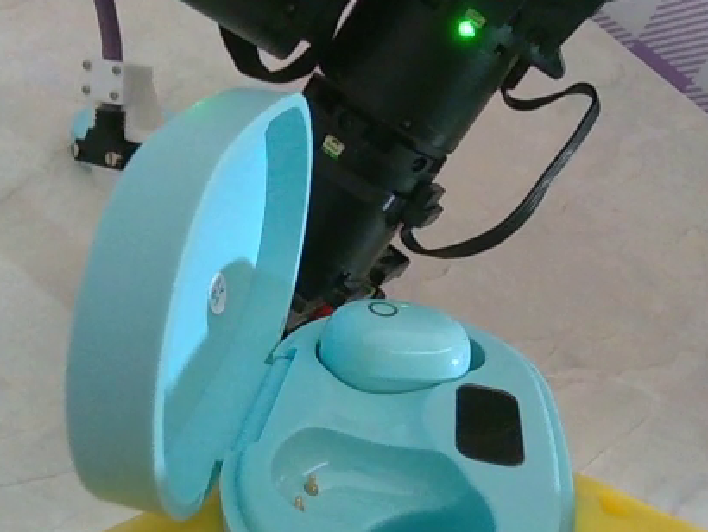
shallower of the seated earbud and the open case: open case
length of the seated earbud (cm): 2
